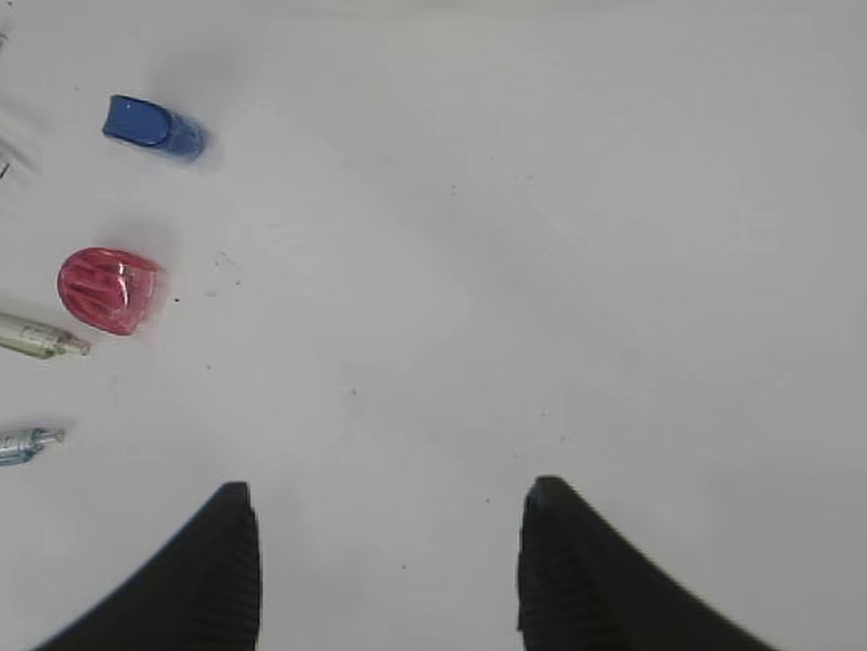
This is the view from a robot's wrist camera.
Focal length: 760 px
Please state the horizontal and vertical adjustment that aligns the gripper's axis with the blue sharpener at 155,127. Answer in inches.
left: 3.7 in / up: 0.9 in
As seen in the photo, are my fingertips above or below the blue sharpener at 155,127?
below
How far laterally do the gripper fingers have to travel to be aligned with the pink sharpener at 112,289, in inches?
left: 4.8 in
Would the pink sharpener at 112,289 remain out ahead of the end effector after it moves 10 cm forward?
yes
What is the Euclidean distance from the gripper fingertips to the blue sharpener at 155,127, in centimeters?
25.4 cm
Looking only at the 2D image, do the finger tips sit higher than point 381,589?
yes
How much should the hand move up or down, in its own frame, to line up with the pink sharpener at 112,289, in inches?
down: 2.0 in
